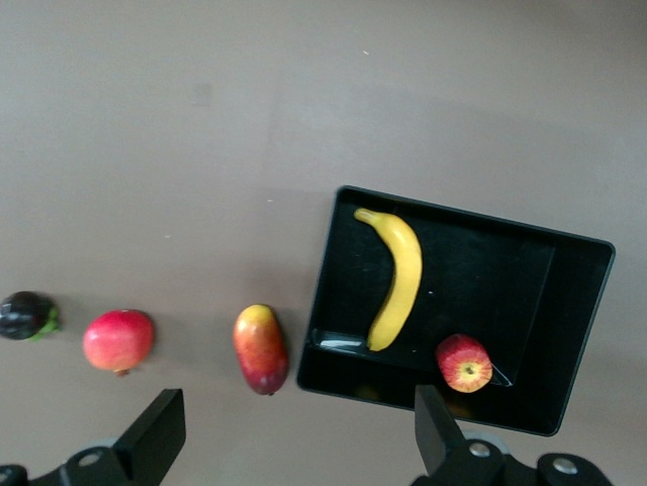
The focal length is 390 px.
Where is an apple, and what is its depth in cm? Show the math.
Location: (461, 356)
Endpoints: (451, 336), (477, 389)
Apparent size = sqrt((477 - 451)^2 + (389 - 336)^2) = 59 px
Physical size ≈ 7.2 cm
Depth = focal length * physical size / apparent size = 390 * 7.2 / 59 = 47.6 cm
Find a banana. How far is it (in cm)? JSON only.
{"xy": [396, 233], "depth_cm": 49.4}
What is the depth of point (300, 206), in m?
0.524
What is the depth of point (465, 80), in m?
0.499
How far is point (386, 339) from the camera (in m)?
0.515
